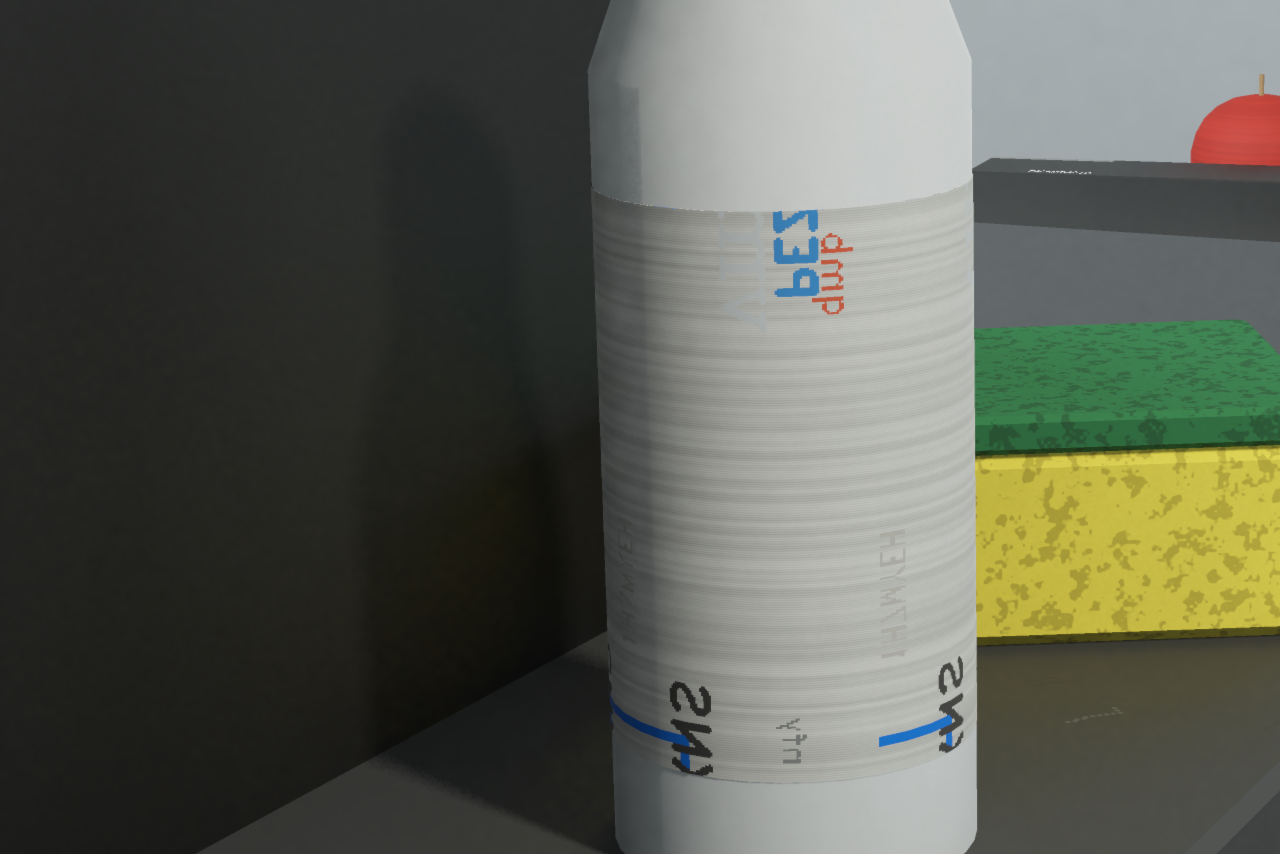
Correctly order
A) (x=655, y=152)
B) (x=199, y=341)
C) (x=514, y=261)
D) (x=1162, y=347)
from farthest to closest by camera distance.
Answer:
(x=1162, y=347)
(x=514, y=261)
(x=199, y=341)
(x=655, y=152)

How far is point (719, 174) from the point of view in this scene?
1.220ft

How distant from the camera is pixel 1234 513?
0.480m

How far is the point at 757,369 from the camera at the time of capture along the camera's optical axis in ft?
1.234

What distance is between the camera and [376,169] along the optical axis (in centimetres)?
43.4

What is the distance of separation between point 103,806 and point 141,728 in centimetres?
1.1

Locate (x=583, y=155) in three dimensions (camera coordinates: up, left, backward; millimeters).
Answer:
(41, 9, -480)

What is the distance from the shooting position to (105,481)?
1.279 feet

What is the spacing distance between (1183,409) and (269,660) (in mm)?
146

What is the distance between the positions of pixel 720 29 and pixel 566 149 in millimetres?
108

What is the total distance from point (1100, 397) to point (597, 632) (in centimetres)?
8.6

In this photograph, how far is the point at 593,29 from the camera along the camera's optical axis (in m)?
0.479

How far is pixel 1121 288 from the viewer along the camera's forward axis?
0.745 m

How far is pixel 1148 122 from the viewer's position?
3887mm

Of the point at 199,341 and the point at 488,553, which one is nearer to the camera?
the point at 199,341

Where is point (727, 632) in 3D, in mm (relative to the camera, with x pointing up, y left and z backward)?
(-25, -11, -385)

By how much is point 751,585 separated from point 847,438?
0.021m

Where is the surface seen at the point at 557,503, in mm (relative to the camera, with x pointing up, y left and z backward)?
(-12, 13, -483)

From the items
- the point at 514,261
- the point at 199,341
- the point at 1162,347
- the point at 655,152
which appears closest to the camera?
the point at 655,152

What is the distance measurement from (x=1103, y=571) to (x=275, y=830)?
0.138 meters

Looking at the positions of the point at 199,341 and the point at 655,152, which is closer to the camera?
the point at 655,152

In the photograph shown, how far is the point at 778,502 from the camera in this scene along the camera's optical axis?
0.380m

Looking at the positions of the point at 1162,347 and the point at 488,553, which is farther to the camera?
the point at 1162,347
